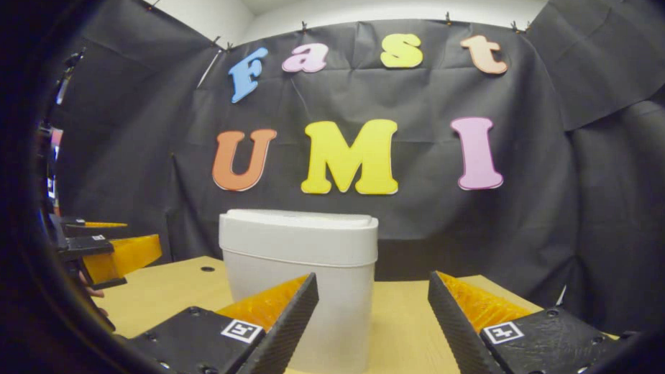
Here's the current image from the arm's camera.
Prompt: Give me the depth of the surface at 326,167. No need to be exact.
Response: about 83 cm

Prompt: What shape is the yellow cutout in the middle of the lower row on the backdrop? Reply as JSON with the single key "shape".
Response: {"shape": "letter M"}

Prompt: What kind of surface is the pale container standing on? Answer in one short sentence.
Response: It is standing on a light wood-coloured tabletop.

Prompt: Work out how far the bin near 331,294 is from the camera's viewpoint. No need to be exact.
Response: about 22 cm

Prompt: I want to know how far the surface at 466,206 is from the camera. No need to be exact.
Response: about 66 cm

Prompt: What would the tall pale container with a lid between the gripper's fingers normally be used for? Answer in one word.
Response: Trash

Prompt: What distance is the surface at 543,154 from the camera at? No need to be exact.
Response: about 56 cm

